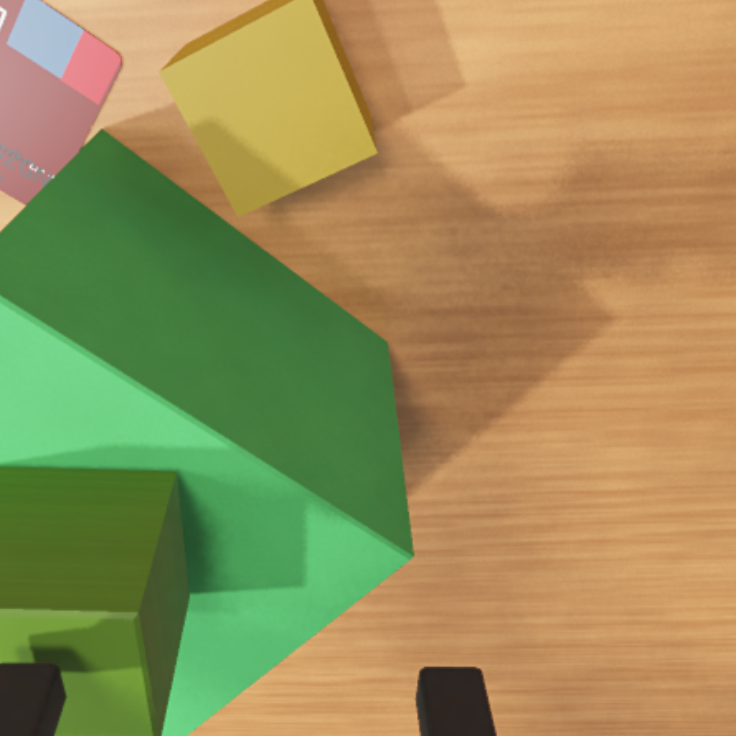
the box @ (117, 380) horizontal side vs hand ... left
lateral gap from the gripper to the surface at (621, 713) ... right 158mm
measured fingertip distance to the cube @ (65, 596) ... 33mm
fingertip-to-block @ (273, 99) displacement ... right 3mm, up 73mm, forward 99mm
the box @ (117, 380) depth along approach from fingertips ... 41mm
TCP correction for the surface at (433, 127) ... right 46mm, up 58mm
